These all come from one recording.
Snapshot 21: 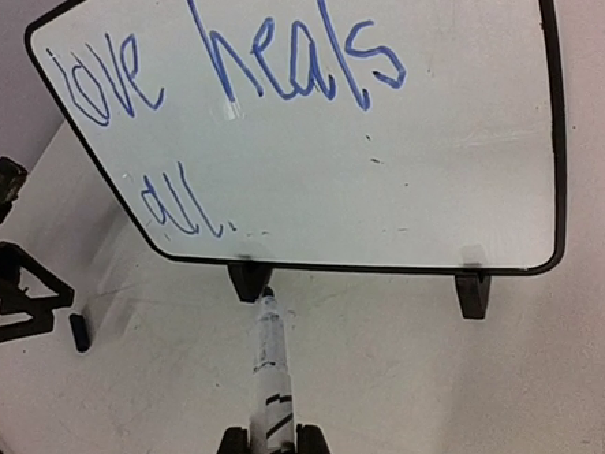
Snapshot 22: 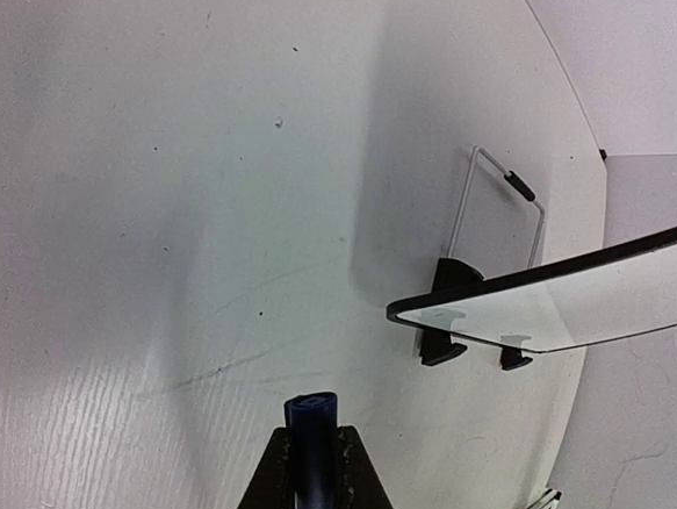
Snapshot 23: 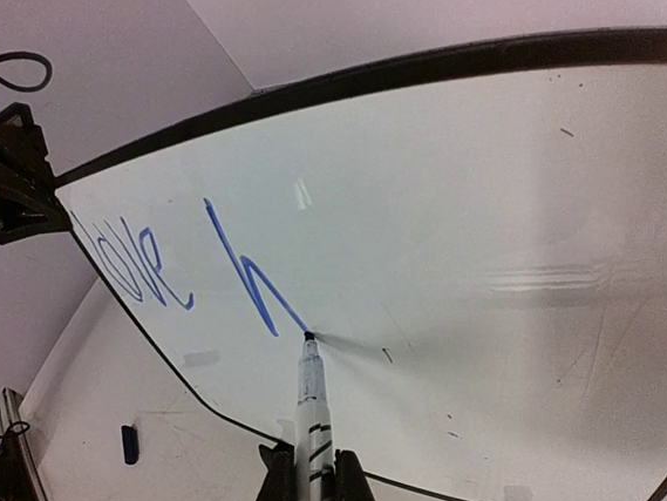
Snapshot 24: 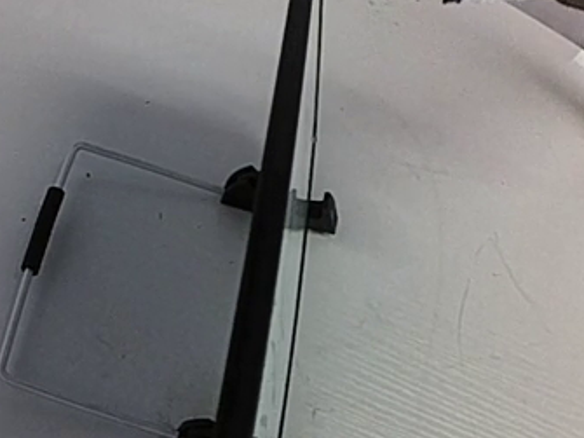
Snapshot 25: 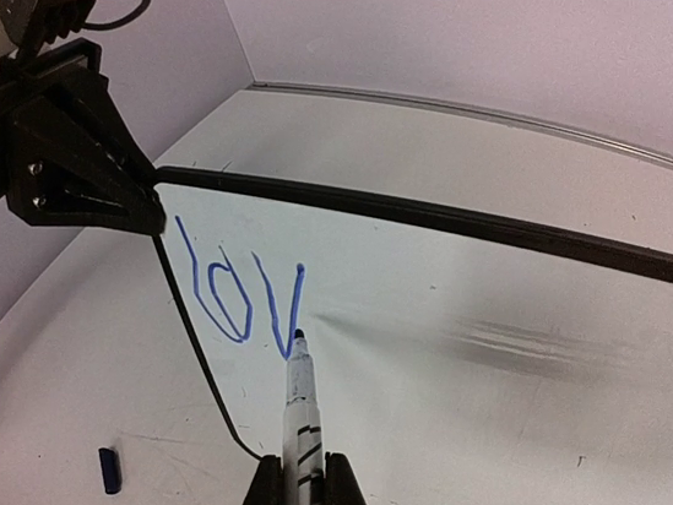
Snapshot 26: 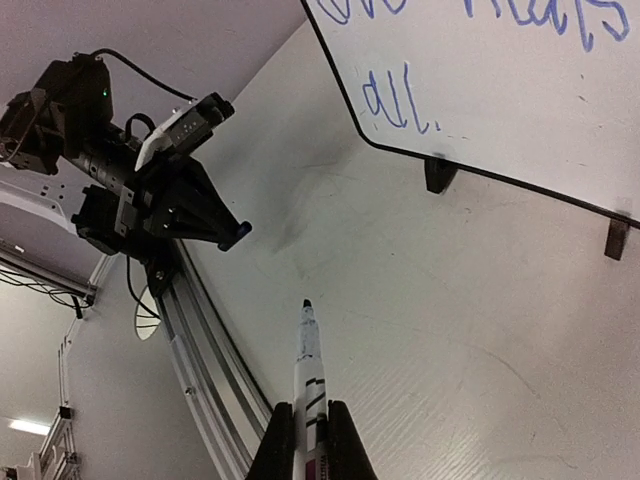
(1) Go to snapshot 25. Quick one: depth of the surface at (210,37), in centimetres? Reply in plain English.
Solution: The camera is 64.6 centimetres from the surface at (210,37).
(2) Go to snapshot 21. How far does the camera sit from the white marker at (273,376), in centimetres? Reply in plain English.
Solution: 10.7 centimetres.
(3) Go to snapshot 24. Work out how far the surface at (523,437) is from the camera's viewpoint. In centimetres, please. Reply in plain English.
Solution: That's 34.9 centimetres.
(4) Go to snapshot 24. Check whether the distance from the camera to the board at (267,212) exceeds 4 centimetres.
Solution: Yep
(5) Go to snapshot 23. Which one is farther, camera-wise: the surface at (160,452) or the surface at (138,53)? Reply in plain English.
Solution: I'd go with the surface at (138,53).
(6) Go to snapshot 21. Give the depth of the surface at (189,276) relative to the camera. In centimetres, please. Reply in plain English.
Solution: Somewhere near 37.9 centimetres.
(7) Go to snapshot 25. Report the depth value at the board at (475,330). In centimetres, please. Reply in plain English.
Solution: It's about 12.3 centimetres away.
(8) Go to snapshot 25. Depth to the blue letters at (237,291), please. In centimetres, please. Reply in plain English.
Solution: That's 16.7 centimetres.
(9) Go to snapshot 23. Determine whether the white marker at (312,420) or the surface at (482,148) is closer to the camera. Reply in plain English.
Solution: The surface at (482,148) is in front.
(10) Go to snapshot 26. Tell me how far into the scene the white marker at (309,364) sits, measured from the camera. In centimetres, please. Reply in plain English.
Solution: I'd say 10.6 centimetres.
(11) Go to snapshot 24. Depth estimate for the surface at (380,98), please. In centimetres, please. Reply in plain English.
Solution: Approximately 48.0 centimetres.
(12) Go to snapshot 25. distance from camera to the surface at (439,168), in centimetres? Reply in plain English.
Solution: 45.2 centimetres from the camera.
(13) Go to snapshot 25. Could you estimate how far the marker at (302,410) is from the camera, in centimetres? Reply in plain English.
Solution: 10.8 centimetres or so.
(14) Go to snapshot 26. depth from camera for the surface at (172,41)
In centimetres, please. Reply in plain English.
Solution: About 53.7 centimetres.
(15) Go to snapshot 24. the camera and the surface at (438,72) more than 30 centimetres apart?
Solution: Yep
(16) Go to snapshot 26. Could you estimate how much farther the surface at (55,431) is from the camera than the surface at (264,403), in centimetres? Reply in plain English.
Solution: The surface at (55,431) is 26.1 centimetres farther back.
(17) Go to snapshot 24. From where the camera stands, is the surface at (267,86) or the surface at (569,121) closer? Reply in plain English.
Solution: The surface at (267,86) is closer.
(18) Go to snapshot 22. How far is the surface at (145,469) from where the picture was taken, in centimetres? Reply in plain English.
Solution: 14.6 centimetres, roughly.
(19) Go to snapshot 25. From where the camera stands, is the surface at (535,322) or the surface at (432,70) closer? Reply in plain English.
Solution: I'd say the surface at (535,322).
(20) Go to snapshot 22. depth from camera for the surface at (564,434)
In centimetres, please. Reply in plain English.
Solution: About 65.8 centimetres.
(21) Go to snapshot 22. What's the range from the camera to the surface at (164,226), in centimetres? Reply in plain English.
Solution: It's roughly 15.0 centimetres from the lens.
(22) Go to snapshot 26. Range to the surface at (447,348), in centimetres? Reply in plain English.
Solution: Roughly 22.9 centimetres from the viewpoint.
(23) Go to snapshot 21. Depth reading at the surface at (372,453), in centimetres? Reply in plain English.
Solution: It's roughly 24.7 centimetres from the lens.
